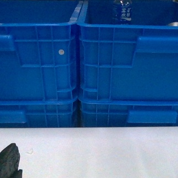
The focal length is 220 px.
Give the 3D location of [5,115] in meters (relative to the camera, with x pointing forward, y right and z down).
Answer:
(0.459, -0.173, 0.054)

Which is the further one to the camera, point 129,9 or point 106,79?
point 129,9

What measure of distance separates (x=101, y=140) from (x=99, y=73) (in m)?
0.133

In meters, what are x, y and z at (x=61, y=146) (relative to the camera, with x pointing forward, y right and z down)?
(0.420, -0.053, 0.111)

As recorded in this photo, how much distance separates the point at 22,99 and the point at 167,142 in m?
0.305

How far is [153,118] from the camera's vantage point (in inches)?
18.46

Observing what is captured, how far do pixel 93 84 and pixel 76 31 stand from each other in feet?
0.352

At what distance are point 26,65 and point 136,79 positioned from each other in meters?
0.214

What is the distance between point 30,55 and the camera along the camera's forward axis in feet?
1.355

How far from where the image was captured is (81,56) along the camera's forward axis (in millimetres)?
436

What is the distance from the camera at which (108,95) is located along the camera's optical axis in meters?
0.461

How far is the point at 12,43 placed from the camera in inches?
15.47

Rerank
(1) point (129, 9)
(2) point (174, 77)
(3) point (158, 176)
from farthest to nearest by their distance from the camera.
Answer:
1. (1) point (129, 9)
2. (2) point (174, 77)
3. (3) point (158, 176)

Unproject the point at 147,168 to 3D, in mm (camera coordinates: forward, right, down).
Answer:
(372, 101, 137)

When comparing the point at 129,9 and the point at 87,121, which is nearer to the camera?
the point at 87,121

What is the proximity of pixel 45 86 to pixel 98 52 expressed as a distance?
124 millimetres

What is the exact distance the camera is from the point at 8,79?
43.5 centimetres

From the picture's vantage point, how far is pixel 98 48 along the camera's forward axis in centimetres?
41.1

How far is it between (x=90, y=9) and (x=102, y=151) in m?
0.531

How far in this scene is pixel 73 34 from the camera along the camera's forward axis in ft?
1.349

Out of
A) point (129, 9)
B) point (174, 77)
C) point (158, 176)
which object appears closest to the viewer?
point (158, 176)

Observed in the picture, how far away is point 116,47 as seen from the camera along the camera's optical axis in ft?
1.347

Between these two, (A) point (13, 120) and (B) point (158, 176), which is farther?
(A) point (13, 120)
